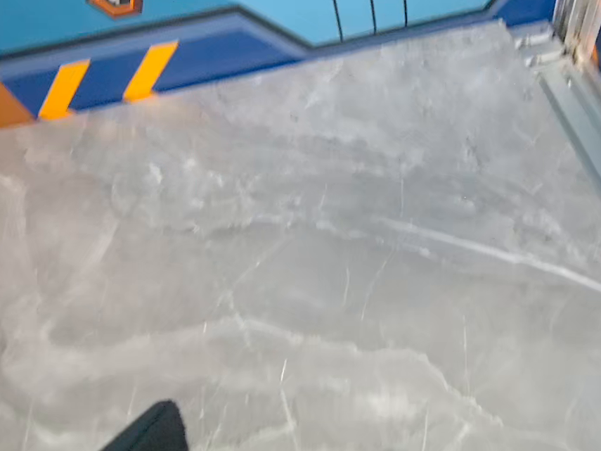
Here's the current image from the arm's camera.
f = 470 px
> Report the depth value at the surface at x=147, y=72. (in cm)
Roughly 51cm from the viewpoint.
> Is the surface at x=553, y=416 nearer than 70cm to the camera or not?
Yes
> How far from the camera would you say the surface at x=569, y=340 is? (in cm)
About 31cm from the camera.
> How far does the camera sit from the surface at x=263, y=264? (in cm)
It's 40cm away.
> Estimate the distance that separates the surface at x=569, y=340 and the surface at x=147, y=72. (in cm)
My estimate is 45cm.
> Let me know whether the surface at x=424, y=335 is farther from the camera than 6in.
Yes
